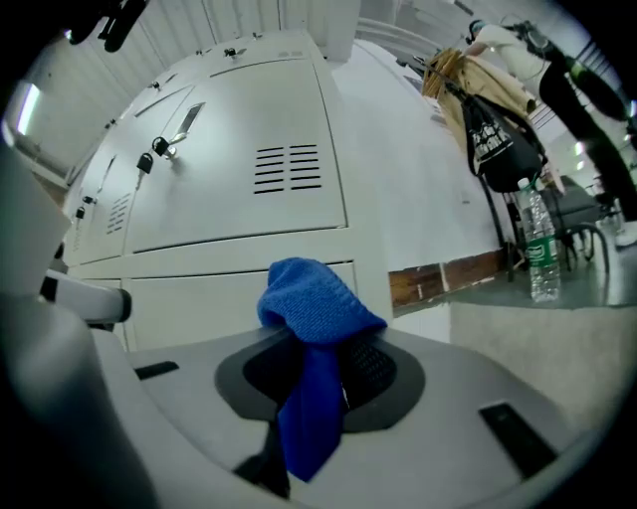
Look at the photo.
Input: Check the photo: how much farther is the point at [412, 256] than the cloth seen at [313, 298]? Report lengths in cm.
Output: It's 51.9 cm deeper.
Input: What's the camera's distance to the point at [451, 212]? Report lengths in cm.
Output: The camera is 67.8 cm from the point at [451, 212].
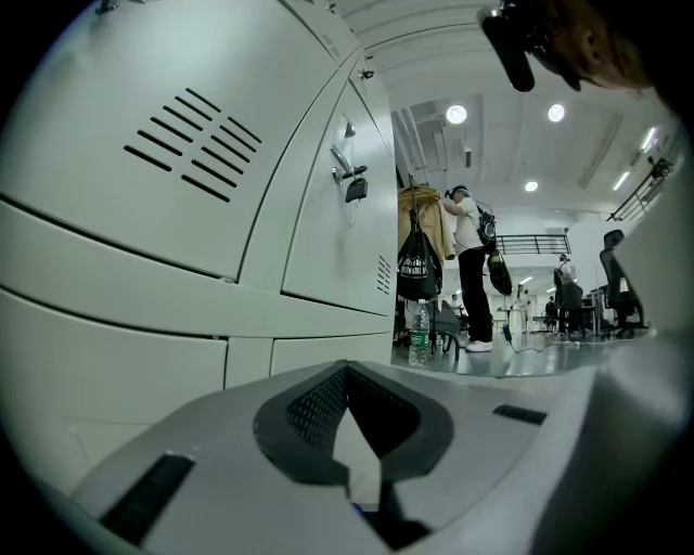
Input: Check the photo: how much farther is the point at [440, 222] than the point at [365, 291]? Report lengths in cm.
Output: It's 107.5 cm deeper.
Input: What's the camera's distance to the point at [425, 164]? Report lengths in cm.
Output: The camera is 410.6 cm from the point at [425, 164].
